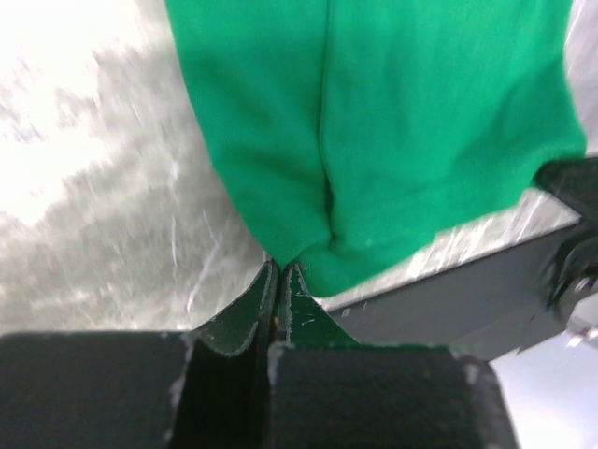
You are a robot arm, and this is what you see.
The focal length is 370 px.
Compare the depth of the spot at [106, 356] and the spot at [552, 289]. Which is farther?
spot at [552, 289]

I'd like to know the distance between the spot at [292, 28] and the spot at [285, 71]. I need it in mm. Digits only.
16

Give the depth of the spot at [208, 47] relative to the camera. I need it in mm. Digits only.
133

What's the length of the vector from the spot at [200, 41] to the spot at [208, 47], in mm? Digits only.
3

